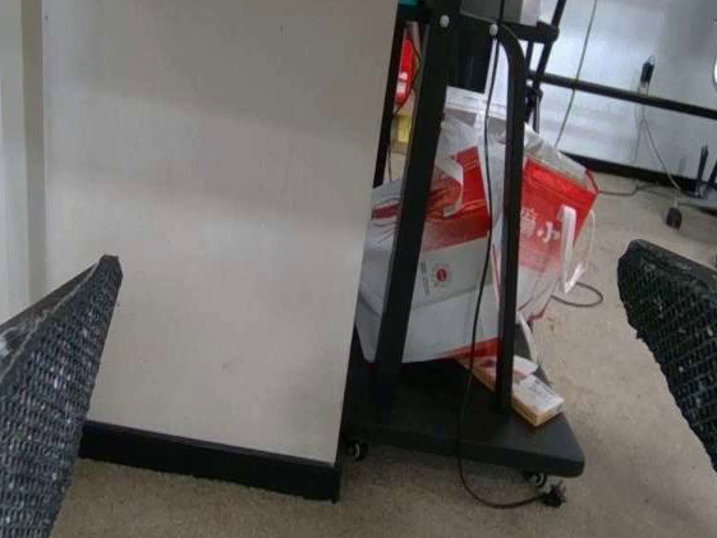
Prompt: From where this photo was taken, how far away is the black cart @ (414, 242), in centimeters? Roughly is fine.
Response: Approx. 98cm

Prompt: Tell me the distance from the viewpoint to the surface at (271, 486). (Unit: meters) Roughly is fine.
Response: Approx. 0.96m

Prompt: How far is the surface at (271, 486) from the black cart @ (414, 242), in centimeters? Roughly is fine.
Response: Approx. 36cm

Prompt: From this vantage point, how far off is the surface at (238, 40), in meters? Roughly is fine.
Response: Approx. 0.76m

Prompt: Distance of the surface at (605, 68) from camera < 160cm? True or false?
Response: False

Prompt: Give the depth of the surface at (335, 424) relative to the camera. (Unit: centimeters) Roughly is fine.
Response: Approx. 95cm

